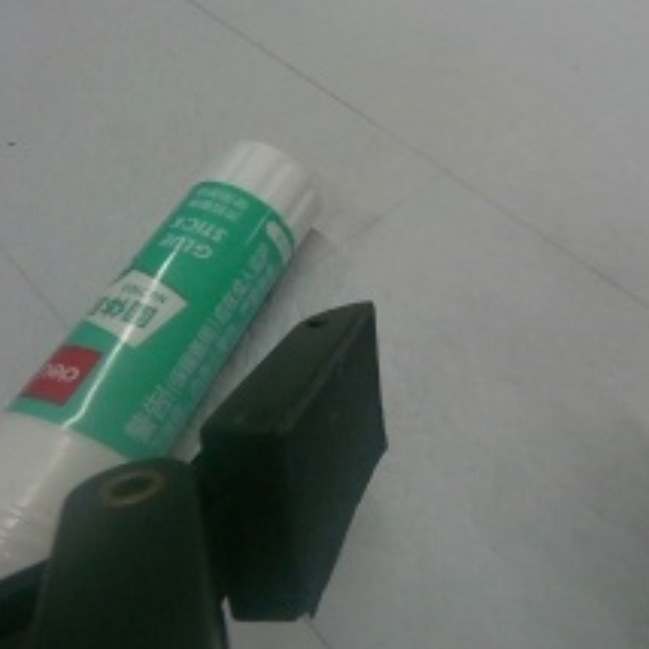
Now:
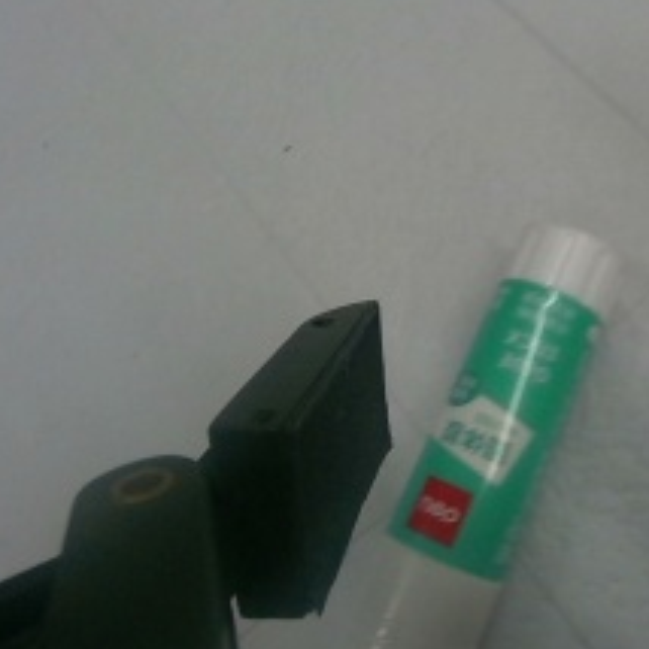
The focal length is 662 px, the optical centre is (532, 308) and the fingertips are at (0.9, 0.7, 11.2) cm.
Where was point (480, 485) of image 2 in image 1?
[112, 345]
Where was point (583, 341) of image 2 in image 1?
[259, 232]
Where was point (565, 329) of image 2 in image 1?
[235, 216]
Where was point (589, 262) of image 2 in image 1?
[270, 166]
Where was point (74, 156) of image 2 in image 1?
out of view
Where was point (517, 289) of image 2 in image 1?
[194, 189]
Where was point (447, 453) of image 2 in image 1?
[87, 324]
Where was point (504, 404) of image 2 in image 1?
[154, 273]
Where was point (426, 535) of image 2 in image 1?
[40, 399]
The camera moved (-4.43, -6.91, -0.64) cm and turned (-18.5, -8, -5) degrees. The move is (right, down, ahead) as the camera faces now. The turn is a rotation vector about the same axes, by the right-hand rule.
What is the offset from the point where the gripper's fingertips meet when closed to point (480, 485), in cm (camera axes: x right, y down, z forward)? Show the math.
Same point in image 1: (112, 345)
Lens distortion: small
Corrected for the turn = (112, 345) rotated by (18.5, 8, 5) degrees = (226, 100)
Parallax in y = 100 - 485 = -385 px
Pixels from centre = 100 - 308 = -208 px
Depth = (focal length * move down - pixels from centre * move ahead) / parallax = (662 * (-6.91) - (-208) * (-0.64)) / (-385) = (-4574.42 - 133.12) / (-385) = -4707.54 / (-385) = 12.2 cm
Right of the camera = (x - centre x) * depth / focal length = (480 - 532) * 12.2 / 662 = -1.0 cm
Down from the camera = (y - centre y) * depth / focal length = (485 - 308) * 12.2 / 662 = 3.3 cm
From the fingertips = (right, down, depth) - fingertips = (-1.0, 3.3, 12.2) - (0.9, 0.7, 11.2) = (-1.9, 2.6, 1.0) cm
Between the fingers? no
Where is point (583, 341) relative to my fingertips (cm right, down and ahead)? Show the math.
Same point in image 1: (259, 232)
Lens distortion: small
Corrected for the turn = (259, 232) rotated by (18.5, 8, 5) degrees = (359, -14)
Parallax in y = -14 - 341 = -355 px
Pixels from centre = -14 - 308 = -322 px
Depth = (focal length * move down - pixels from centre * move ahead) / parallax = (662 * (-6.91) - (-322) * (-0.64)) / (-355) = (-4574.42 - 206.08) / (-355) = -4780.5 / (-355) = 13.5 cm
Right of the camera = (x - centre x) * depth / focal length = (583 - 532) * 13.5 / 662 = 1.0 cm
Down from the camera = (y - centre y) * depth / focal length = (341 - 308) * 13.5 / 662 = 0.7 cm
From the fingertips = (right, down, depth) - fingertips = (1.0, 0.7, 13.5) - (0.9, 0.7, 11.2) = (0.1, 0.0, 2.3) cm
Between the fingers? no
